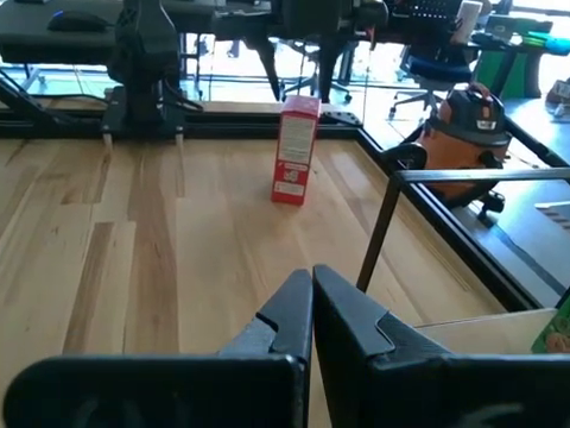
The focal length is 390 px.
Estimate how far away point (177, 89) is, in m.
0.69
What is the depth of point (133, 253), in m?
0.40
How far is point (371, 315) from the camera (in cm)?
7.3
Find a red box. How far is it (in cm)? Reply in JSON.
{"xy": [299, 113], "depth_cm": 43.7}
